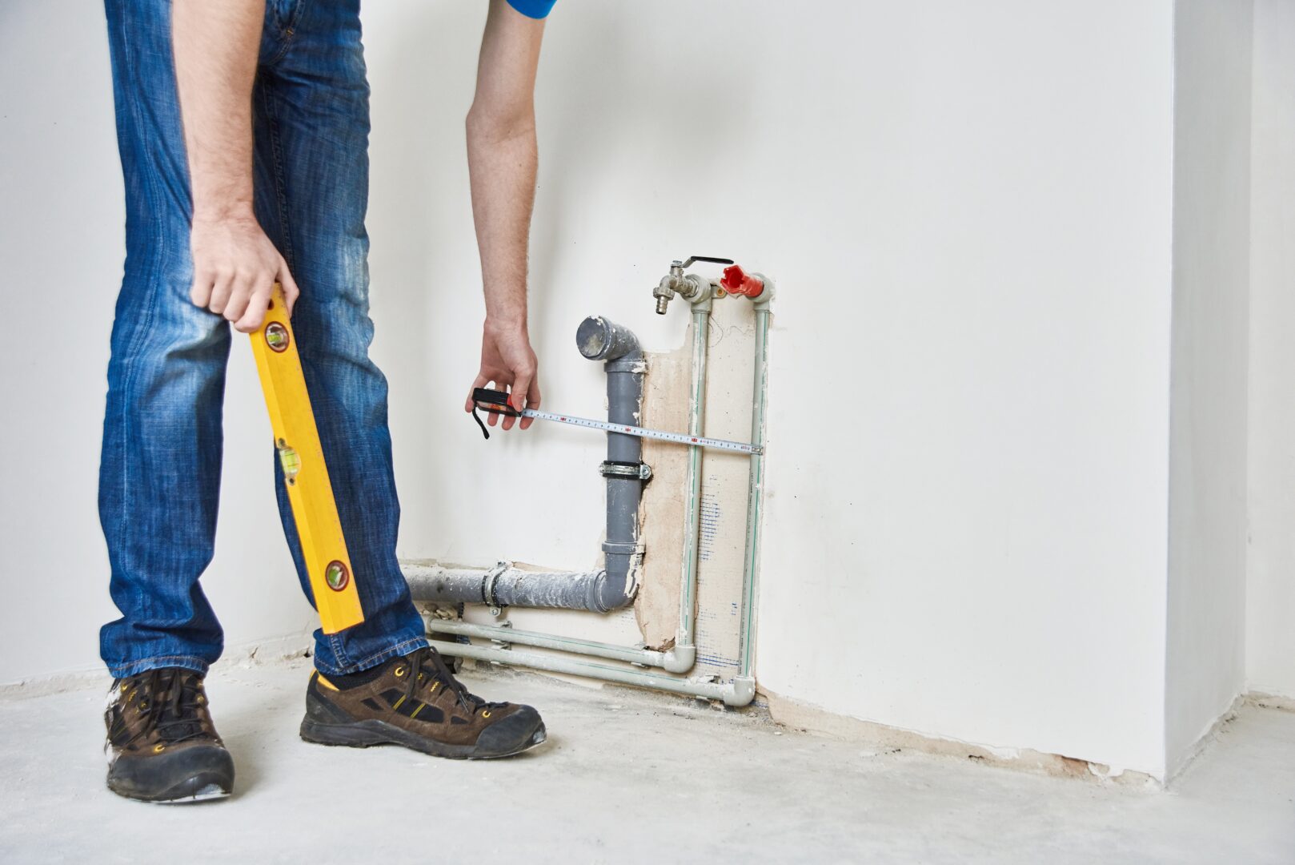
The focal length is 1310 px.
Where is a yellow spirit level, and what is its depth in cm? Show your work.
Location: (306, 469)
Edges: (274, 283), (342, 628)
Apparent size = sqrt((342 - 274)^2 + (628 - 283)^2) = 352 px
Physical size ≈ 37.4 cm
Distance from the camera = focal length * physical size / apparent size = 1310 * 37.4 / 352 = 139.2 cm
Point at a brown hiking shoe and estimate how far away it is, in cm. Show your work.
Location: (416, 712)
Edges: (307, 699), (543, 728)
Apparent size = sqrt((543 - 307)^2 + (728 - 699)^2) = 238 px
Physical size ≈ 28.5 cm
Distance from the camera = focal length * physical size / apparent size = 1310 * 28.5 / 238 = 156.9 cm
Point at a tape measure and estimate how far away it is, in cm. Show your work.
Location: (641, 432)
Edges: (473, 404), (763, 450)
Apparent size = sqrt((763 - 473)^2 + (450 - 404)^2) = 294 px
Physical size ≈ 42.6 cm
Distance from the camera = focal length * physical size / apparent size = 1310 * 42.6 / 294 = 189.8 cm
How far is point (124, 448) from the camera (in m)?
1.456
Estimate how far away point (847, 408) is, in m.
1.714
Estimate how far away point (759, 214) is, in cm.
181.5
